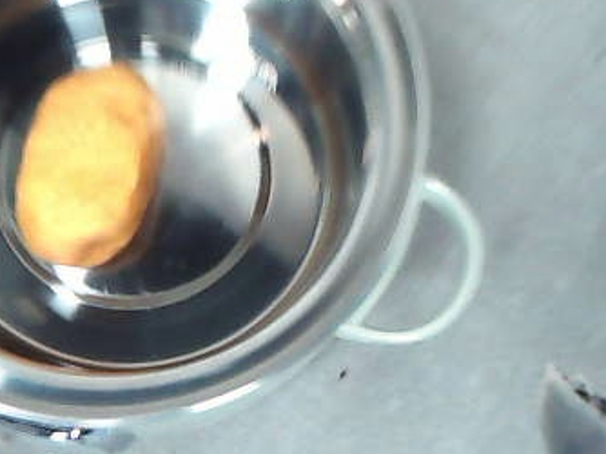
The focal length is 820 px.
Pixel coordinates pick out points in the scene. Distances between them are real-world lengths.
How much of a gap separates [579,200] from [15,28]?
312 millimetres

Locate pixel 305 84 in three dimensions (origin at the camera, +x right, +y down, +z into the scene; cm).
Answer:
(0.1, -6.8, 39.1)

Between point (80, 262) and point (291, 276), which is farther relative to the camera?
point (291, 276)

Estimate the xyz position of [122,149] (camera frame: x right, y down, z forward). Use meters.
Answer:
(-0.073, -0.031, 0.329)

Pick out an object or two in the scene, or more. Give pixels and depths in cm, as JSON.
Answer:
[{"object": "orange-brown potato", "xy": [91, 164], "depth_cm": 32.6}]

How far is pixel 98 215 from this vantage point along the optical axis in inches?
12.82

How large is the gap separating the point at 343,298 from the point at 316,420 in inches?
5.51

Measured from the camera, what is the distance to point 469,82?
0.472m

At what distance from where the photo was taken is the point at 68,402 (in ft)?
0.928

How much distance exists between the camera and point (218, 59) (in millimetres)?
414

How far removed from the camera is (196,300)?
411 millimetres

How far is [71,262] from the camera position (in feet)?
1.099

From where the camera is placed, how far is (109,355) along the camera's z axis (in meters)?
0.387

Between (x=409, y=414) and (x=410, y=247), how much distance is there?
0.293ft

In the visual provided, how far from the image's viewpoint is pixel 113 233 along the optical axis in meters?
0.331

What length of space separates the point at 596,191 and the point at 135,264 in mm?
259

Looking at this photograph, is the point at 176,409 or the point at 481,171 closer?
the point at 176,409

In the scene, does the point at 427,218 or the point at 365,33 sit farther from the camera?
the point at 427,218
